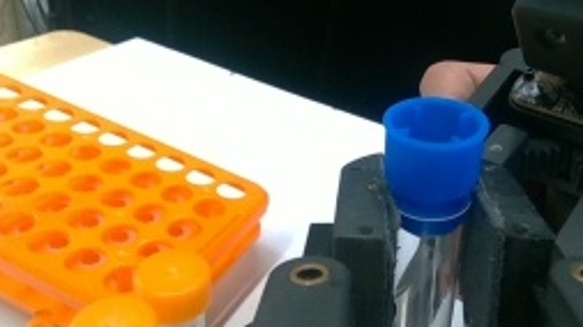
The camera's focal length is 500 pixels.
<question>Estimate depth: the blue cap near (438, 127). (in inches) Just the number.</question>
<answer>3.7</answer>
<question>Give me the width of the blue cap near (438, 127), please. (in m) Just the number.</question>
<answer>0.017</answer>
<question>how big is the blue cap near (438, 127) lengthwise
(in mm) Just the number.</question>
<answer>25</answer>
